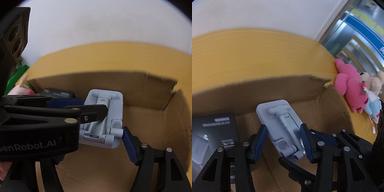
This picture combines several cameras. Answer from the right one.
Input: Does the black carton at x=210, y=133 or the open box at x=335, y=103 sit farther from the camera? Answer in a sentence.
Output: Ranking the black carton at x=210, y=133 and the open box at x=335, y=103 by depth, the farther comes out as the open box.
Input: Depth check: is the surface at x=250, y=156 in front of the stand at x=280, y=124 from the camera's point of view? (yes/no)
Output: yes
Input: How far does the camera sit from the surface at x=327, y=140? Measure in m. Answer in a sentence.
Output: The range from the camera to the surface at x=327, y=140 is 0.123 m.
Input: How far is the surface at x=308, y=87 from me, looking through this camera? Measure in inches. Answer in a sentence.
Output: The estimated depth of the surface at x=308, y=87 from the camera is 7.2 in.
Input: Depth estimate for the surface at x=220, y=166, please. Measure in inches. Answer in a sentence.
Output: The surface at x=220, y=166 lies at roughly 1.4 in from the camera.
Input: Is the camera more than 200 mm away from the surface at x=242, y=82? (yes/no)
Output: no
